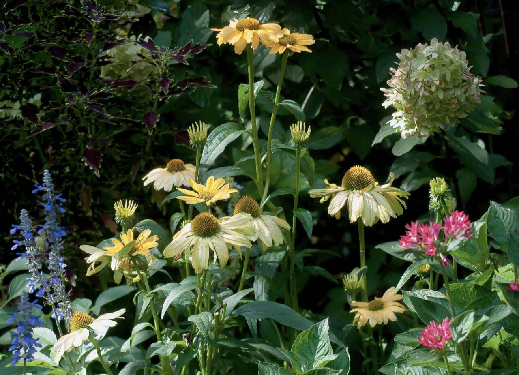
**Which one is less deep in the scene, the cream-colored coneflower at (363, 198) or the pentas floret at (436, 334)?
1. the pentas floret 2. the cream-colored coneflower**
1.

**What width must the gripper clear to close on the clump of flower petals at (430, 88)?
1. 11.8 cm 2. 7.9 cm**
1.

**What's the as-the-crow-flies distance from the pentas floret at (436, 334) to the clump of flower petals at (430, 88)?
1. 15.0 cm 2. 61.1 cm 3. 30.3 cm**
3.

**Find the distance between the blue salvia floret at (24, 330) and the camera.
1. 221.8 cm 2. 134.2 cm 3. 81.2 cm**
3.

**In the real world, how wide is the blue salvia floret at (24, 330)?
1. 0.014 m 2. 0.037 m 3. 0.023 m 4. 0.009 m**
2.

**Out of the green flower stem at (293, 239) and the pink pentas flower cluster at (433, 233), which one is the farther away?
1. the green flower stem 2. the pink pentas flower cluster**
1.

